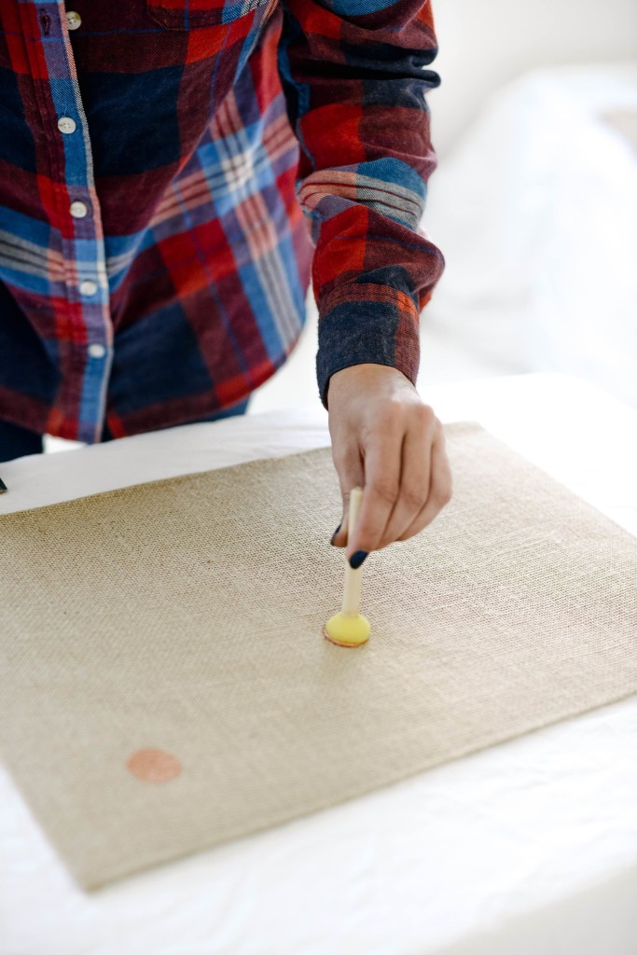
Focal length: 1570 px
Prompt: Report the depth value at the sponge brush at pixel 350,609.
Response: 1038 mm

